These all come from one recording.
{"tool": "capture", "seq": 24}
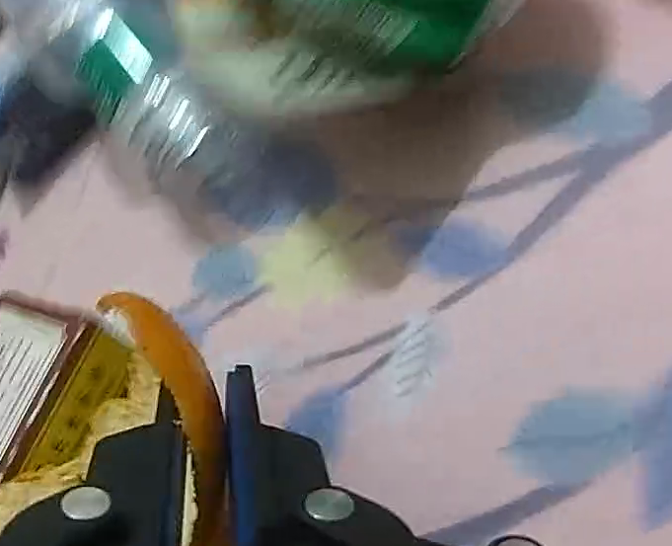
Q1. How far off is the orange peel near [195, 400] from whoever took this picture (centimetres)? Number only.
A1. 10.7

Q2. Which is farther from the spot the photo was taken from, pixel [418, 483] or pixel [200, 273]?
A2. pixel [200, 273]

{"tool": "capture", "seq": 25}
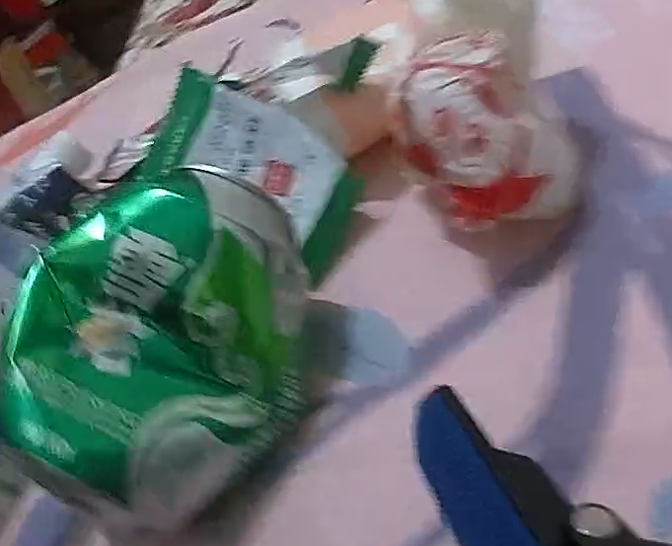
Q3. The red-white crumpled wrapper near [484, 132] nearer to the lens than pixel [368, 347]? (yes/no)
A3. yes

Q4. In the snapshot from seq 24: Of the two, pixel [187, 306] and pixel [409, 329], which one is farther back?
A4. pixel [187, 306]

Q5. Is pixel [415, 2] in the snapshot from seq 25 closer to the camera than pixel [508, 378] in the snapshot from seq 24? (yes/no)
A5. no

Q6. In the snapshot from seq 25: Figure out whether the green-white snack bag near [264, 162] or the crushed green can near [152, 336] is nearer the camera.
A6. crushed green can

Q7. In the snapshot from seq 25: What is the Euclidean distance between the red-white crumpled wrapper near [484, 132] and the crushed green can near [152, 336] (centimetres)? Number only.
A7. 11.0

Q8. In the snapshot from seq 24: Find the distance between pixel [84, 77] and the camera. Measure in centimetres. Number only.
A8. 18.7

